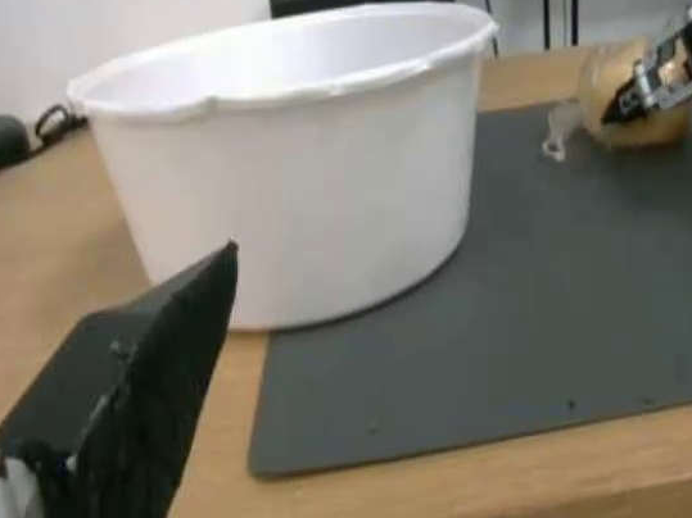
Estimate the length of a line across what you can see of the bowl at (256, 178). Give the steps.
True size ≈ 17.7 cm
Opposite edges: (125, 212), (475, 124)
Size in the image = √((475 - 125)² + (212 - 124)²) = 361 px
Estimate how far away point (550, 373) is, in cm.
26.1
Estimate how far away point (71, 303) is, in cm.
36.3
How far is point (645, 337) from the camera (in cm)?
27.4
